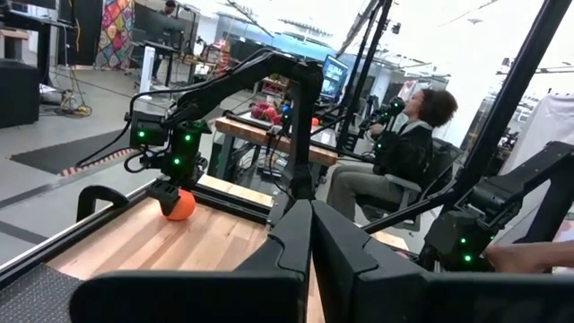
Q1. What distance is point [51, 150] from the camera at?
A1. 2.490 m

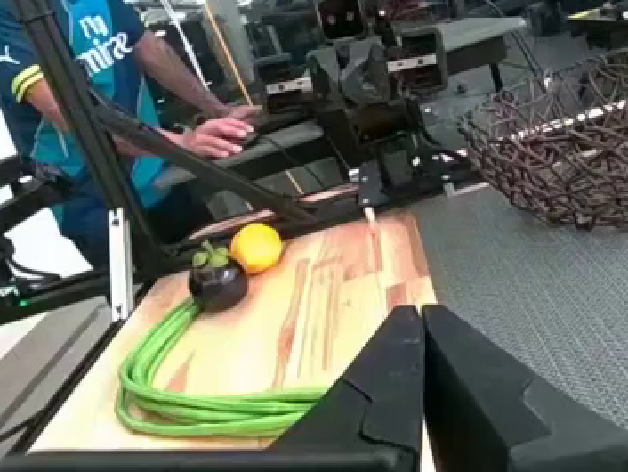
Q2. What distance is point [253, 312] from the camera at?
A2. 0.607 m

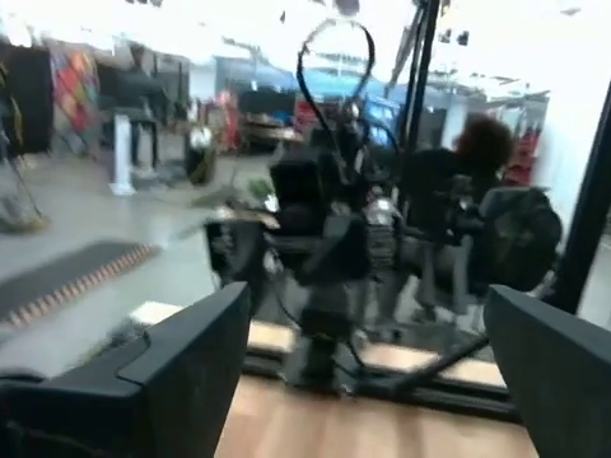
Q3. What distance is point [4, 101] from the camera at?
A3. 3.877 m

